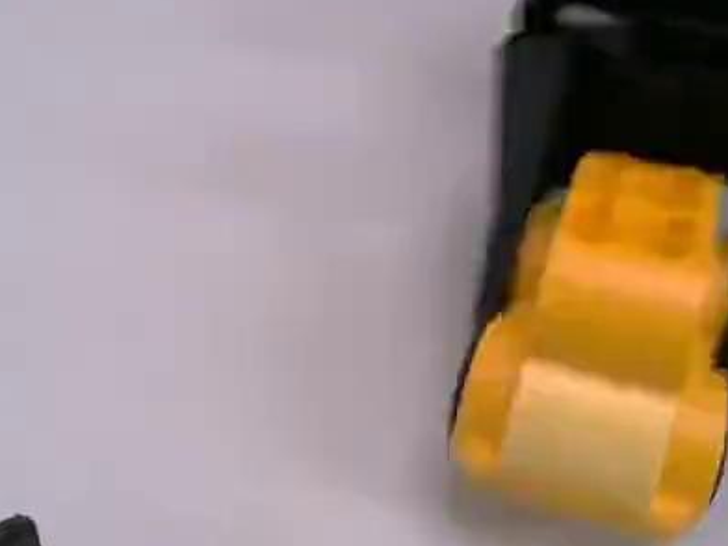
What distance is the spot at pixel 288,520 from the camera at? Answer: 192 mm
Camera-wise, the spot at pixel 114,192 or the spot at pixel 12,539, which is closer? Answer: The spot at pixel 12,539
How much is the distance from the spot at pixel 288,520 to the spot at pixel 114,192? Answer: 158 mm
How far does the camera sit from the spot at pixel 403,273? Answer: 254 mm
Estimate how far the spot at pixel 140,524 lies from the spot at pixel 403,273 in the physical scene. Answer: 116 mm
